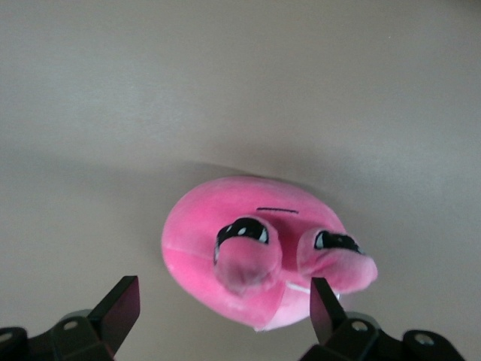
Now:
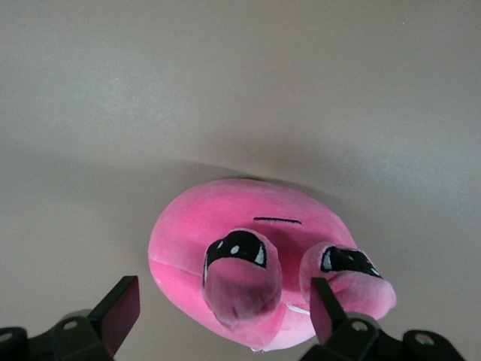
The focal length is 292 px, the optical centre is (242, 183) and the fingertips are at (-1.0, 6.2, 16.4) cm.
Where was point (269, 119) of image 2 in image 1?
[269, 123]
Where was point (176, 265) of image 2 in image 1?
[188, 251]
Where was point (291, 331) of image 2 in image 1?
[290, 306]
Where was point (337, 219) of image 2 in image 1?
[331, 211]
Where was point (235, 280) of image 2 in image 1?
[242, 254]
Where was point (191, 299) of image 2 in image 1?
[201, 281]
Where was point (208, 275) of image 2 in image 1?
[219, 253]
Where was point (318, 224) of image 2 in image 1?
[313, 214]
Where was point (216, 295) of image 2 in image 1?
[227, 267]
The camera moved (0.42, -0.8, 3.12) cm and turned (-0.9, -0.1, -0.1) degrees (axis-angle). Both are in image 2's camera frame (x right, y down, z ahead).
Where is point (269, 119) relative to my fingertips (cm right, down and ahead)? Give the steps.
Same point in image 1: (269, 123)
Lens distortion: small
Corrected for the turn = (269, 123) rotated by (0.9, 0.1, 0.1) degrees = (270, 118)
Shift in x = 270 − 269 = 1 px, too small to triangulate
Depth ≈ 31.1 cm
Right of the camera = (x − centre x) × depth ÷ focal length = (269 − 242) × 31.1 ÷ 292 = 2.9 cm
Down from the camera = (y − centre y) × depth ÷ focal length = (119 − 183) × 31.1 ÷ 292 = -6.8 cm
From the fingertips = (right, down, depth) − fingertips = (2.9, -6.8, 31.1) − (-1.0, 6.2, 16.4) = (3.9, -13.0, 14.7) cm
Between the fingers? no
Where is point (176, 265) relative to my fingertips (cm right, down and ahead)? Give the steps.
Same point in image 1: (188, 251)
Lens distortion: small
Corrected for the turn = (188, 251) rotated by (0.9, 0.1, 0.1) degrees = (189, 246)
Shift in y = 246 − 265 = -19 px
Pixels from centre = 246 − 183 = 63 px
Depth = (focal length × move down − pixels from centre × move ahead) ÷ shift = (292 × (-0.8) − 63 × 3.12) ÷ (-19) = (-233.6 − 196.56) ÷ (-19) = -430.16 ÷ (-19) = 22.6 cm
Right of the camera = (x − centre x) × depth ÷ focal length = (176 − 242) × 22.6 ÷ 292 = -5.1 cm
Down from the camera = (y − centre y) × depth ÷ focal length = (265 − 183) × 22.6 ÷ 292 = 6.3 cm
From the fingertips = (right, down, depth) − fingertips = (-5.1, 6.3, 22.6) − (-1.0, 6.2, 16.4) = (-4.1, 0.1, 6.2) cm
Between the fingers? no
